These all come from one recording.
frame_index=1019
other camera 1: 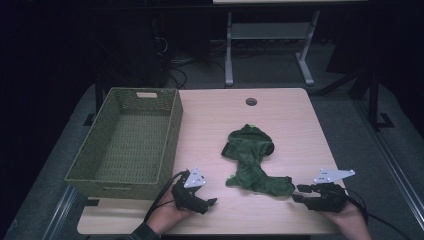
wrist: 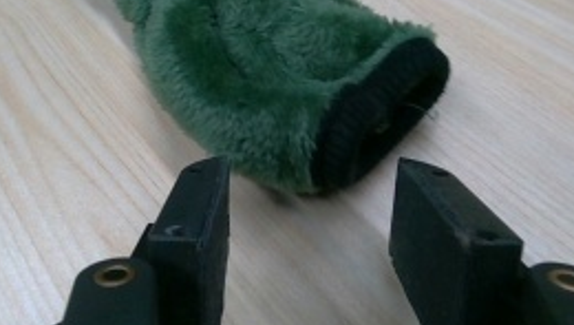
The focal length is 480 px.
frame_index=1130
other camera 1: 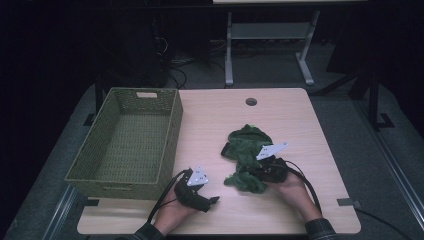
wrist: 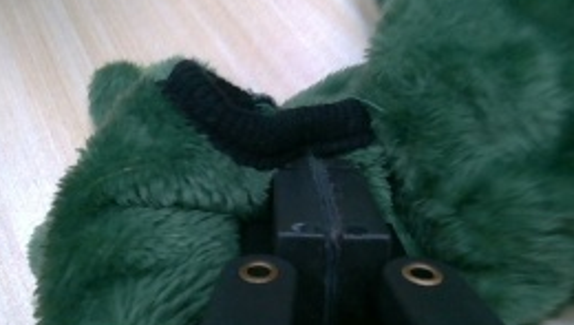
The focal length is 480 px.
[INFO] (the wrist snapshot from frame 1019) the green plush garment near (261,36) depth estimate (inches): 5.3
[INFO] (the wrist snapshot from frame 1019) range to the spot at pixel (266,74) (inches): 5.0
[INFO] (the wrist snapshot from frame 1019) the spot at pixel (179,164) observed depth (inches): 5.3
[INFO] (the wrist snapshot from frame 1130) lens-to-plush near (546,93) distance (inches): 3.8
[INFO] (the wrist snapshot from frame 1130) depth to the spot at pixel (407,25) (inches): 3.7
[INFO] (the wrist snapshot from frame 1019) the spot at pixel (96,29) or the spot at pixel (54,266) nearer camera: spot at pixel (54,266)
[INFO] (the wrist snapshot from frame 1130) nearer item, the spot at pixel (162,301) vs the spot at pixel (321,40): spot at pixel (162,301)
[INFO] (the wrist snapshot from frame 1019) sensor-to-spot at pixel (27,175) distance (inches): 5.4
